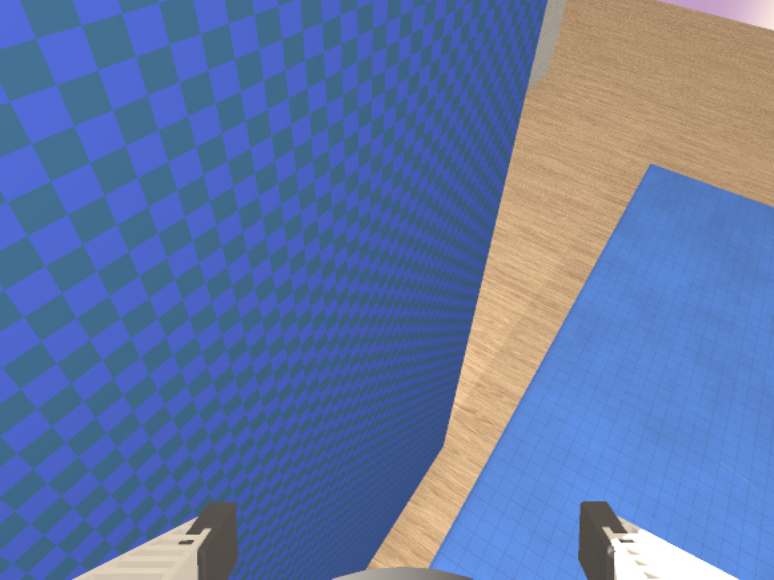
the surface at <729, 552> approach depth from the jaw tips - 10.4 cm
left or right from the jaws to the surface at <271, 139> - Left
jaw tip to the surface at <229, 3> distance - 20.3 cm
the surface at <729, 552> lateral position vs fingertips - Right by 16.7 cm
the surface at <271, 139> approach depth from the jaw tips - 11.1 cm
